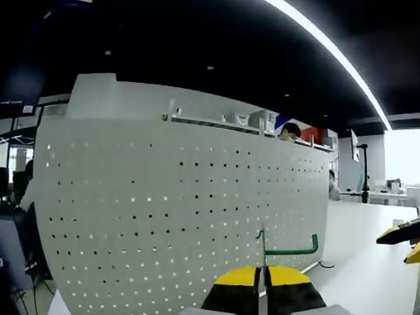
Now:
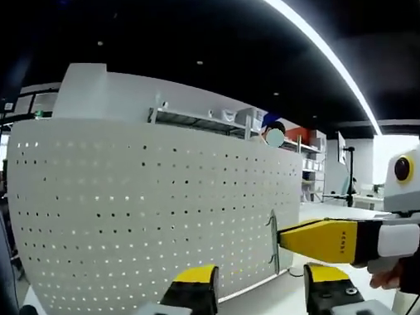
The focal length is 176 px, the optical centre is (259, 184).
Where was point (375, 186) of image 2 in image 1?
[389, 182]
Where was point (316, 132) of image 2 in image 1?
[328, 131]
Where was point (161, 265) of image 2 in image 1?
[212, 262]
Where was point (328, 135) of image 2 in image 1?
[339, 133]
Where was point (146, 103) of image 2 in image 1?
[158, 110]
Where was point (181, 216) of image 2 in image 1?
[232, 214]
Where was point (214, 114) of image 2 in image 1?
[228, 118]
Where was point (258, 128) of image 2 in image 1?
[271, 131]
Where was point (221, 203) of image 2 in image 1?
[266, 200]
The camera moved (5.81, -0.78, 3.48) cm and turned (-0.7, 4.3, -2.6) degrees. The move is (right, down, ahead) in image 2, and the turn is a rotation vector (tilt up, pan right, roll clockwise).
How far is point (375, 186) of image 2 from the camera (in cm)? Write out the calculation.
Same point in image 1: (389, 182)
Lens distortion: too large to triangulate
Depth by eye ≈ 332.9 cm
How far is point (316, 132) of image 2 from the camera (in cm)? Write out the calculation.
Same point in image 1: (328, 131)
Lens distortion: too large to triangulate
Depth by eye ≈ 465.0 cm
